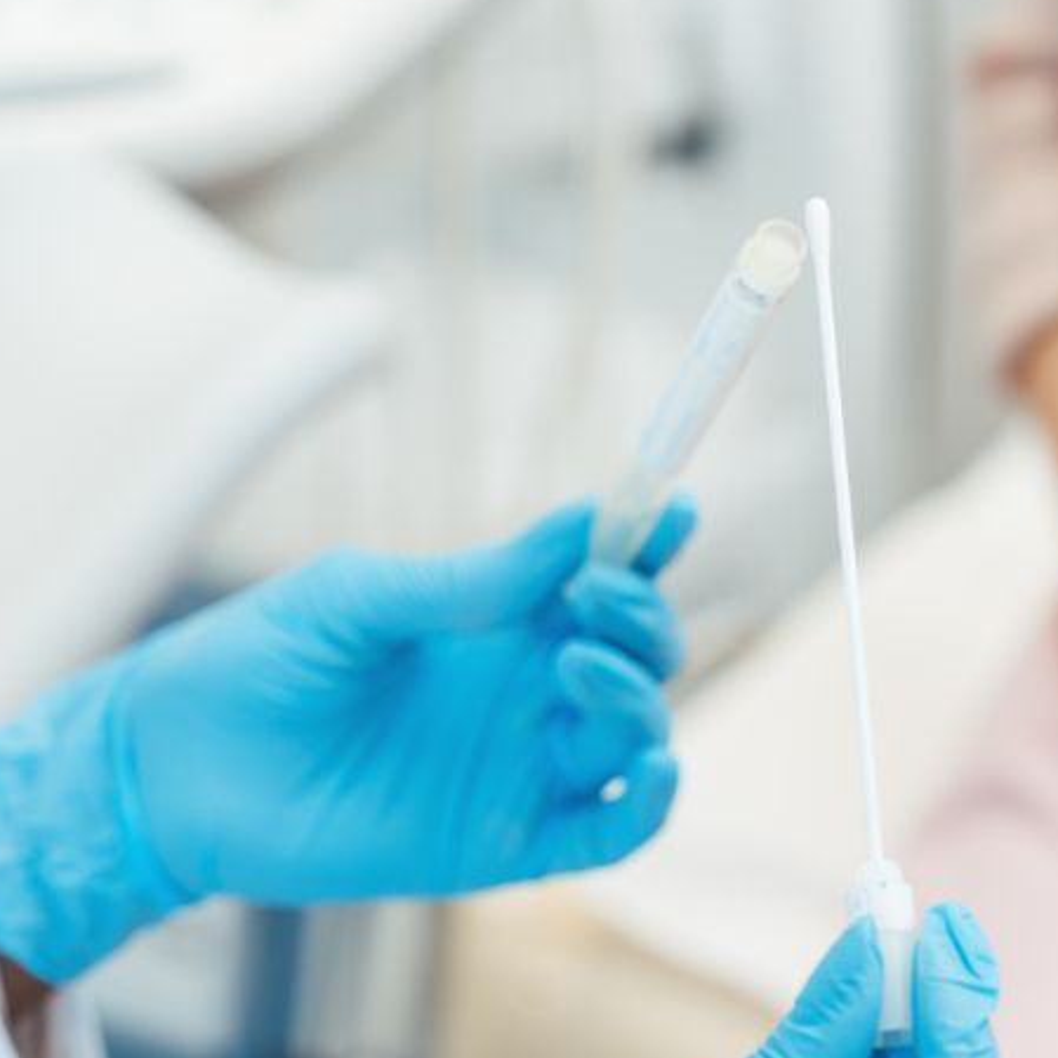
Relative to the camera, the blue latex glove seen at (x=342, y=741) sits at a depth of 77 centimeters.
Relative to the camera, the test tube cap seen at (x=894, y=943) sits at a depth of 60 centimeters.
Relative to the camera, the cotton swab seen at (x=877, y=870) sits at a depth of 61 centimeters.
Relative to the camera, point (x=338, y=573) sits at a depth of 74 centimeters.
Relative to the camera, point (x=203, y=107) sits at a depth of 99 centimeters.
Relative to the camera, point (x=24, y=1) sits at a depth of 105 centimeters.
